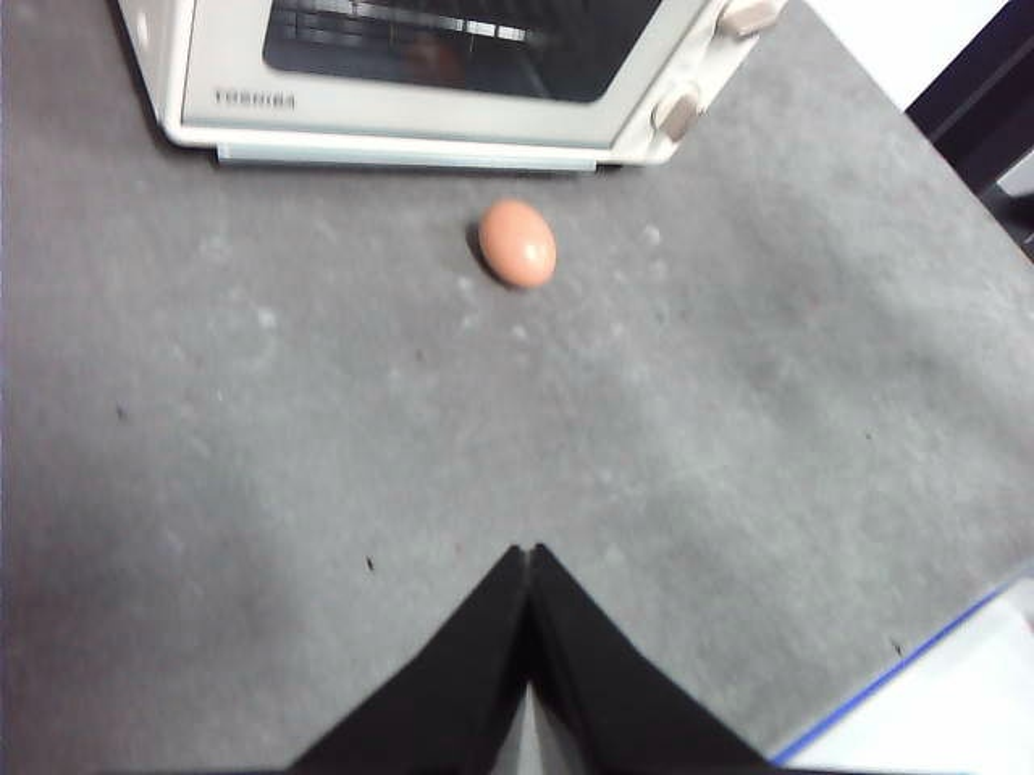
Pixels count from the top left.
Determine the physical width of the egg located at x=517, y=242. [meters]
0.058

